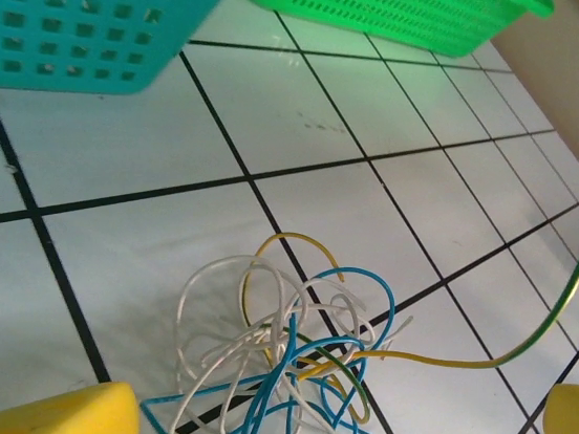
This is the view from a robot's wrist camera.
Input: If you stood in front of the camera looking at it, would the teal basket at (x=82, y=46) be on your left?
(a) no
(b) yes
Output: a
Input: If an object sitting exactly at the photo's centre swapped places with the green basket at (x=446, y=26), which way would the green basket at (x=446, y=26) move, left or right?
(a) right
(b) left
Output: b
